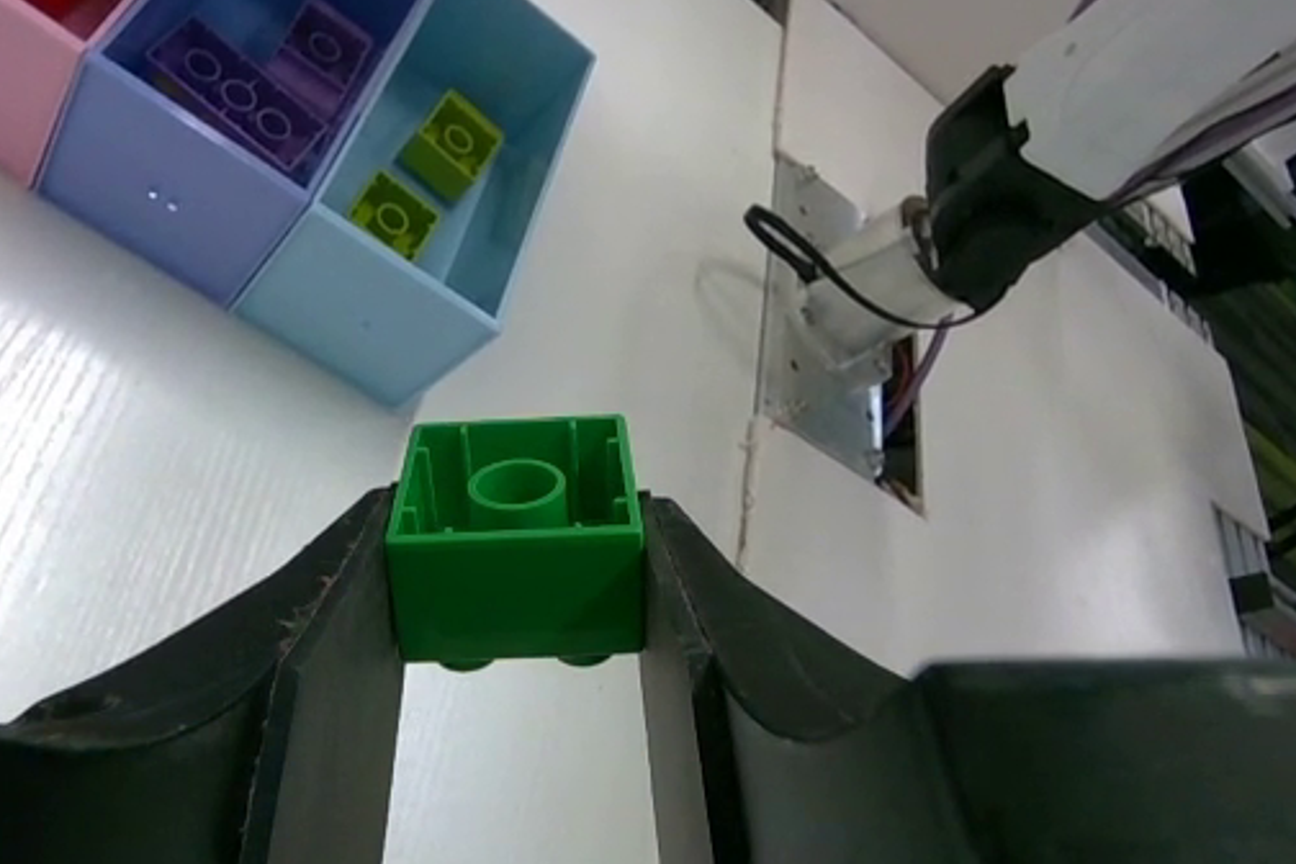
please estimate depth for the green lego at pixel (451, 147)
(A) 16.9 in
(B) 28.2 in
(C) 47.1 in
(A)
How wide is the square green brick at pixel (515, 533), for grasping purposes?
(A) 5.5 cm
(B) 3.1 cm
(B)
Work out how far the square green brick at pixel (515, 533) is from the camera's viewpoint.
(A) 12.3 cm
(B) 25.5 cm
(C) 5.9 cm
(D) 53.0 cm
(A)
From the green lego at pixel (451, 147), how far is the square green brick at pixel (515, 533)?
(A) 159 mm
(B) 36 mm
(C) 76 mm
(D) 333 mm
(D)
